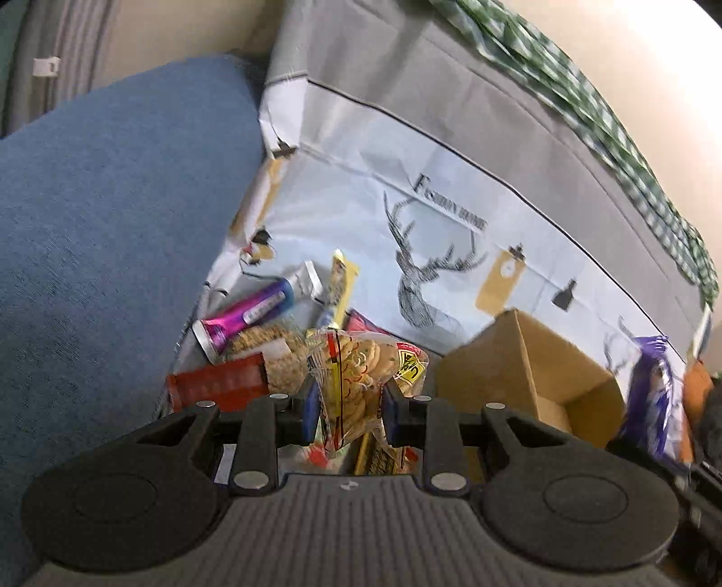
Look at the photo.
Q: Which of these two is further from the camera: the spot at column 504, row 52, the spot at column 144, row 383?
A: the spot at column 504, row 52
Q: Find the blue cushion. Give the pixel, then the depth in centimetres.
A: column 113, row 226, 12.5 cm
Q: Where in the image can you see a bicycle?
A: not in frame
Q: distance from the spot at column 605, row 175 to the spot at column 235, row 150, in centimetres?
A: 61.7 cm
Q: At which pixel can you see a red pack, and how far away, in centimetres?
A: column 217, row 384, 23.5 cm
